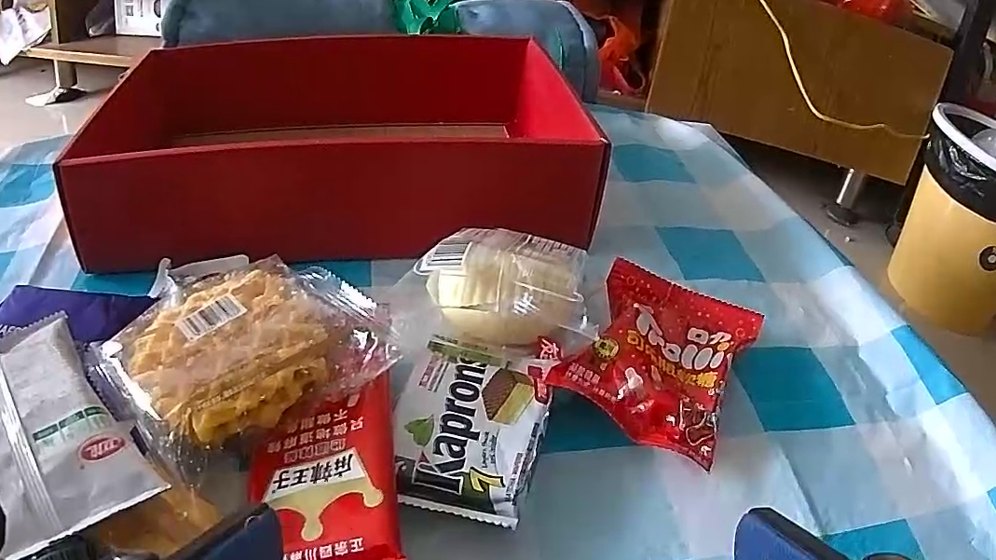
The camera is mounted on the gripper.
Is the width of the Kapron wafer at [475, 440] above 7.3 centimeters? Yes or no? no
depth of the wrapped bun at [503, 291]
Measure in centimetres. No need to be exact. 28
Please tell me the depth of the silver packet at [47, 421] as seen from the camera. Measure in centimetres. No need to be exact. 21
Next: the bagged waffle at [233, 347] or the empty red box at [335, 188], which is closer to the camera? bagged waffle
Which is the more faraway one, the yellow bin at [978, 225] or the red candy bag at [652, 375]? yellow bin
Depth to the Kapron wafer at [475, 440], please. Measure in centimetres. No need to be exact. 26
